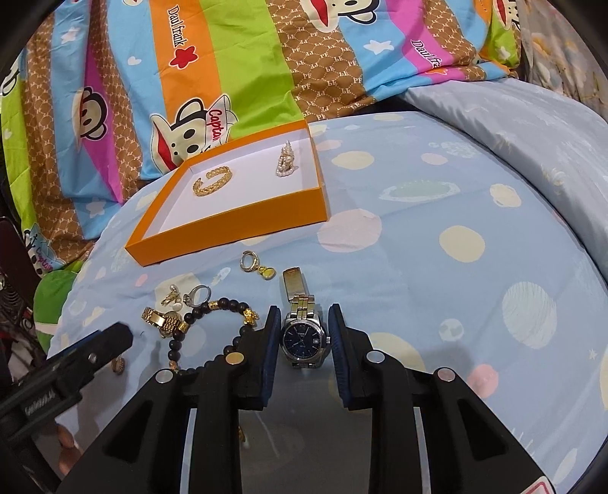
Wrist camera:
estimated depth of the surface at x=433, y=108 (m): 0.28
the surface at x=248, y=197 z-depth (m): 0.25
d(the surface at x=198, y=202, the surface at x=256, y=348) (m): 0.25
the surface at x=256, y=348-the surface at x=240, y=290 closer to camera: surface at x=256, y=348
